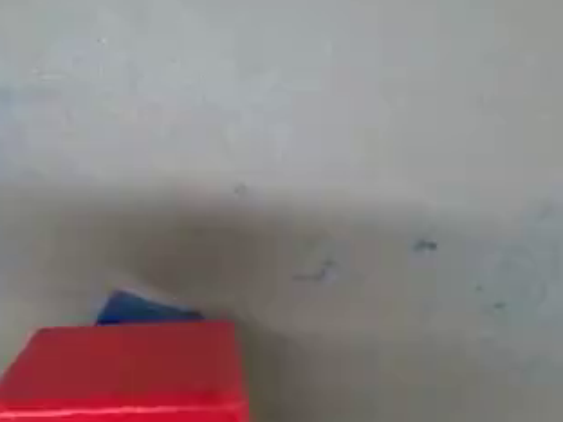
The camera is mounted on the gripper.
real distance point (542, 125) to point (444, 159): 32 millimetres
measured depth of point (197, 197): 224 millimetres
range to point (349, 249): 232 millimetres
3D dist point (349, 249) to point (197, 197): 52 millimetres
